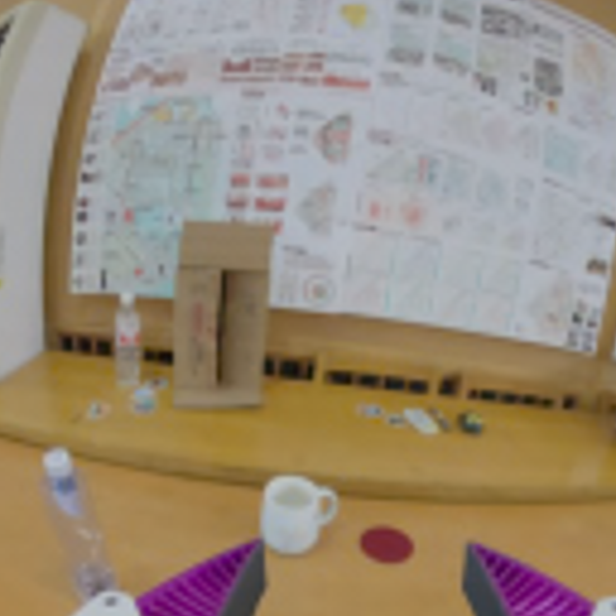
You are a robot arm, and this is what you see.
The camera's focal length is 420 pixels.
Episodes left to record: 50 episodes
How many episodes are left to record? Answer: 50 episodes
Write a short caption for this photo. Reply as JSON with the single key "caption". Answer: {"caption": "An open purple gripper over a wooden desk with a mug, bottles and a cardboard box"}
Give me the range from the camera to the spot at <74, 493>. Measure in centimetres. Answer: 37
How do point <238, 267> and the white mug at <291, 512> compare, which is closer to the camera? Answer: white mug at <291, 512>
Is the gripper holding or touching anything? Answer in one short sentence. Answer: The gripper is open and isn't holding anything.
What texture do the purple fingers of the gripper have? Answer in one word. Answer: Ridged
